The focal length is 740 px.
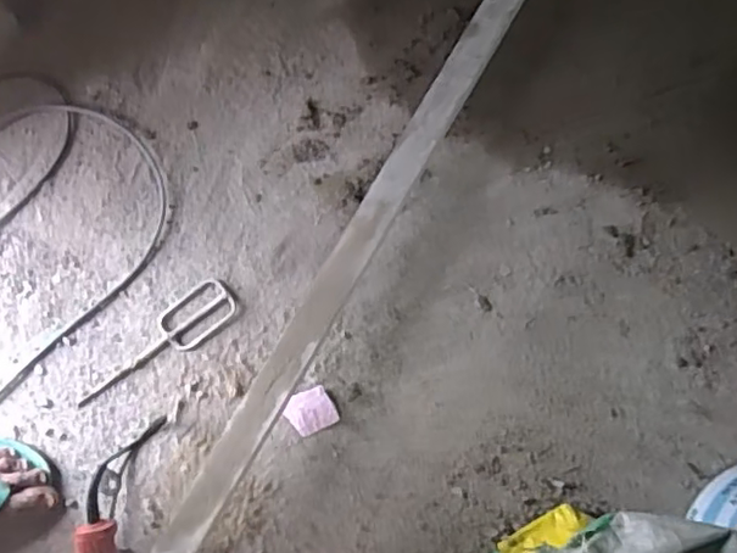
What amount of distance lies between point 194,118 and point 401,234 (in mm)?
333

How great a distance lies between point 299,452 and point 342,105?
0.484 m

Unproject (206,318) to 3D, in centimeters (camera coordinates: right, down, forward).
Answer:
(-21.8, 5.7, 99.5)

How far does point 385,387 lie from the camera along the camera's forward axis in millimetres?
972

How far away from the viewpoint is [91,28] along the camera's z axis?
1.120 metres

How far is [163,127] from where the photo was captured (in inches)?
40.73

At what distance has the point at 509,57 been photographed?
103.4 centimetres

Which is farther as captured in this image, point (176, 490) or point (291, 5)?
point (291, 5)

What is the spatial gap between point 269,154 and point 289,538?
1.689ft

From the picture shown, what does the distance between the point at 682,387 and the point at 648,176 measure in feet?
0.973

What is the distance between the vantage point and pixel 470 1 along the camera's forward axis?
106.2 centimetres

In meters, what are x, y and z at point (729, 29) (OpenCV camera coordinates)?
(0.507, -0.347, 1.036)

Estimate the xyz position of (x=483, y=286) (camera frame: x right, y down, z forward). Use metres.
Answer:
(0.156, 0.014, 1.003)

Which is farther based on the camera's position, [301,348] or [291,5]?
[291,5]

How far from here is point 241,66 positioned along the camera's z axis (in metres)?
1.062

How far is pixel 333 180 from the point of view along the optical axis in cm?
103.4

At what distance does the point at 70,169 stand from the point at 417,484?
636mm

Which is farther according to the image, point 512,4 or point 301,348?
point 512,4

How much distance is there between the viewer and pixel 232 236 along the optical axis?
1014 mm

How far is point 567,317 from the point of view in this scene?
3.266 feet

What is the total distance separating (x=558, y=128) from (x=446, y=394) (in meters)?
0.402
